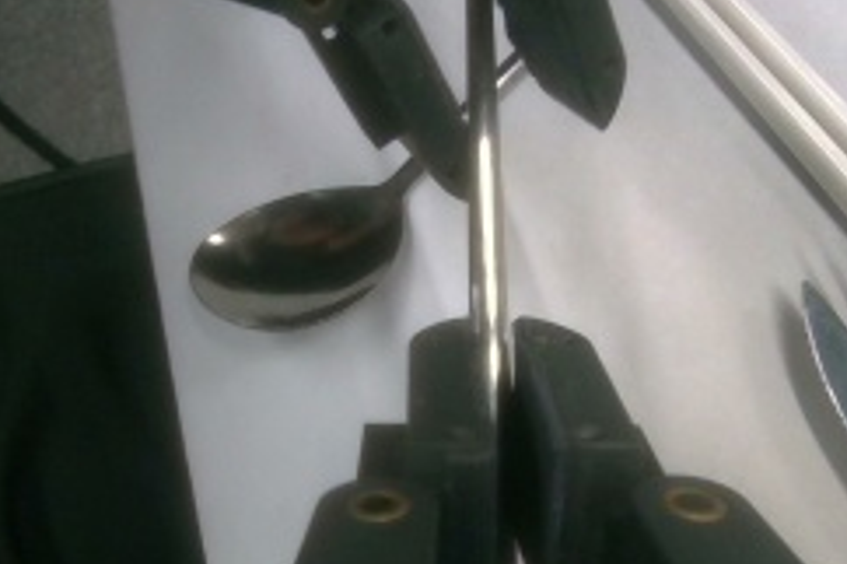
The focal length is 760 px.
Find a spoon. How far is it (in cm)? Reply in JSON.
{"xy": [299, 253], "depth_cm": 16.4}
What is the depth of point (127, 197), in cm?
31.3
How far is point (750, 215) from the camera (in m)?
0.17
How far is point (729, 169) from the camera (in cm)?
17.5
